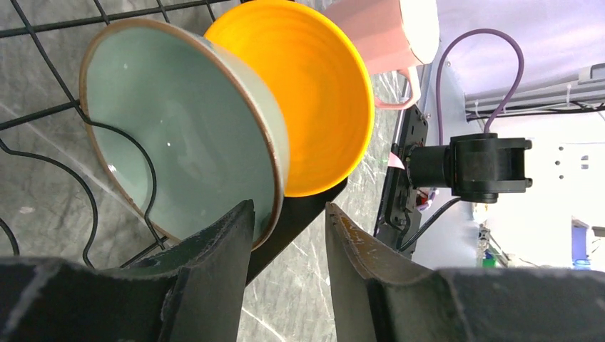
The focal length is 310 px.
camera-relative depth of the pink mug at (389, 28) versus the pale green bowl at (169, 88): closer or farther? Farther.
Along the camera's depth axis, is the dish rack at (30, 30) closer or farther than the pink mug at (389, 28)? Closer.
Judging by the photo, is the dish rack at (30, 30) more to the left or more to the right than the pink mug at (389, 28)? Left.
What horizontal direction, left or right, takes the dish rack at (30, 30) to the pale green bowl at (169, 88) in this picture? Right.
Would a person carrying the pale green bowl at (169, 88) over to the orange-yellow bowl at (295, 48) have to move it toward the right or the left side of the photo? Right.
In the image, should the pale green bowl at (169, 88) move up or down to reach the dish rack at (30, 30)? Up.
